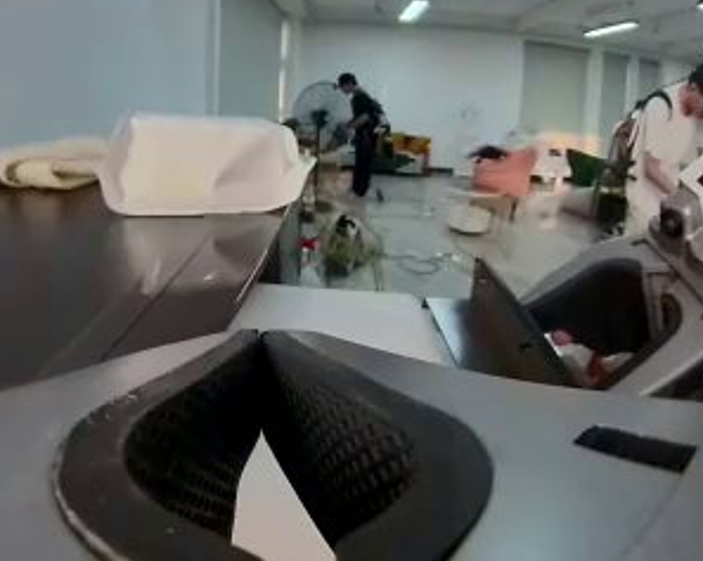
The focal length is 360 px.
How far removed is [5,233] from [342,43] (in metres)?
5.18

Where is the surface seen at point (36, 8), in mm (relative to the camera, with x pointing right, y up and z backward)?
(-800, 660, -504)

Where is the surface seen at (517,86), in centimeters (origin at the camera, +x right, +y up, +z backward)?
(255.2, 259.0, -470.7)

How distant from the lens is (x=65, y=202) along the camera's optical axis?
0.27 m

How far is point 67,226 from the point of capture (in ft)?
0.76

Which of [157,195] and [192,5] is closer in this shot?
[157,195]

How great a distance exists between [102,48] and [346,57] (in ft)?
14.18

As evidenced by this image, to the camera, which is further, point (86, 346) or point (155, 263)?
point (155, 263)

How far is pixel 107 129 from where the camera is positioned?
985 mm

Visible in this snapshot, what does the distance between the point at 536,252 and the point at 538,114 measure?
280.8 centimetres

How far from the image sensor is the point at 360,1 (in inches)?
156.59

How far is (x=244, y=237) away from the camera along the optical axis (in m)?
0.27

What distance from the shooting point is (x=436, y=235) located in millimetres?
3632

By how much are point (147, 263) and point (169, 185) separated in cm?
9.6

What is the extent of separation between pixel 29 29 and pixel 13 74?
141mm

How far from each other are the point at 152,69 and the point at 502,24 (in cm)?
506.5

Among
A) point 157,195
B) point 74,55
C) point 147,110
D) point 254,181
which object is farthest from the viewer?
point 147,110

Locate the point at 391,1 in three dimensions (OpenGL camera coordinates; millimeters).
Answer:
(749, 3575, -3891)

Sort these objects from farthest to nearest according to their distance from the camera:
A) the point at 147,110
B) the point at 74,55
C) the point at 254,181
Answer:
1. the point at 147,110
2. the point at 74,55
3. the point at 254,181

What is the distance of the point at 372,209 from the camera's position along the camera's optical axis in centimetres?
409.7

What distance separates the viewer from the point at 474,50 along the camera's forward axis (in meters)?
4.43

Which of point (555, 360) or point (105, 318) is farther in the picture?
point (555, 360)

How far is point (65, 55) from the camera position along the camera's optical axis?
673 mm
